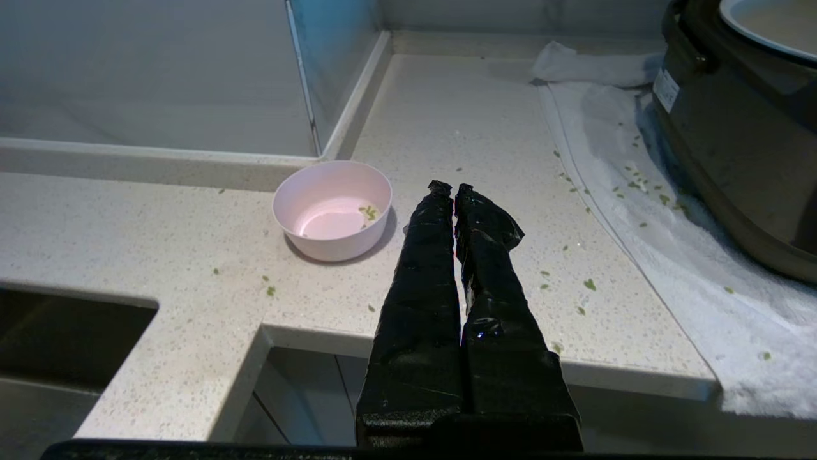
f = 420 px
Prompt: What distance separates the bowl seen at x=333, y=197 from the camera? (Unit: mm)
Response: It's 462 mm away.

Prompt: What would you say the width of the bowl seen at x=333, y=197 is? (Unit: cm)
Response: I'd say 11.6 cm.

